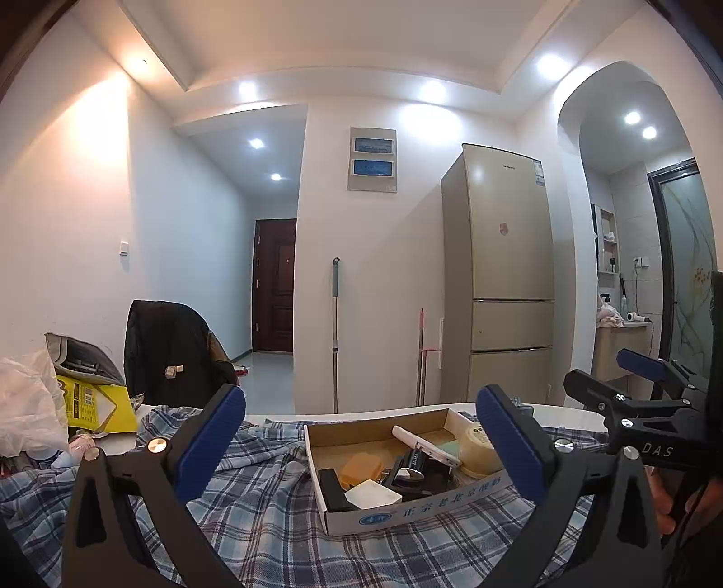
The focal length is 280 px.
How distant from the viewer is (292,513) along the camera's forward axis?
0.744ft

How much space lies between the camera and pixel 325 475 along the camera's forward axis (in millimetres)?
259

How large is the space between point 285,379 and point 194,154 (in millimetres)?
2671

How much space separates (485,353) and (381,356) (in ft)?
2.181

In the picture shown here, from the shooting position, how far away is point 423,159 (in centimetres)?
169.7

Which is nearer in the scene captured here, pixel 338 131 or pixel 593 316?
pixel 593 316

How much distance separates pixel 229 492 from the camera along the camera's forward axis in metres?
0.241

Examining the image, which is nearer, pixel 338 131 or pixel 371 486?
pixel 371 486

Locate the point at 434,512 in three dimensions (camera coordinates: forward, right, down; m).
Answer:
(0.223, 0.075, 0.215)

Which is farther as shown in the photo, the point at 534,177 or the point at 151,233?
the point at 151,233

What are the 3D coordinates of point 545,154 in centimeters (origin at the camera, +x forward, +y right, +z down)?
(144.7, 131.7, -107.7)

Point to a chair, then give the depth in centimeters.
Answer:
[171, 352], 115.5 centimeters

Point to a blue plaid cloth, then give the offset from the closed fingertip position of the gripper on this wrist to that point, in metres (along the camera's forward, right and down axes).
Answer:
[270, 534], offset (0.049, -0.084, 0.175)

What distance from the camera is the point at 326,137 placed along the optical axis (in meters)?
1.674

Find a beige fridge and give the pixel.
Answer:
(507,281)

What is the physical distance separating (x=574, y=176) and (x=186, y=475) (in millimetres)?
2111

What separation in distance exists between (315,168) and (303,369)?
1316 mm

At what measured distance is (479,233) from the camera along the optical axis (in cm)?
122.6

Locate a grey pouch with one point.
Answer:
[82,358]

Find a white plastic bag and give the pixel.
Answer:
[27, 402]

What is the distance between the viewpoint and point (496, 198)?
121.7 centimetres

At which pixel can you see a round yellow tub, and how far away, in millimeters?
(476,445), 256 millimeters

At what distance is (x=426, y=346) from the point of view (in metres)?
1.710
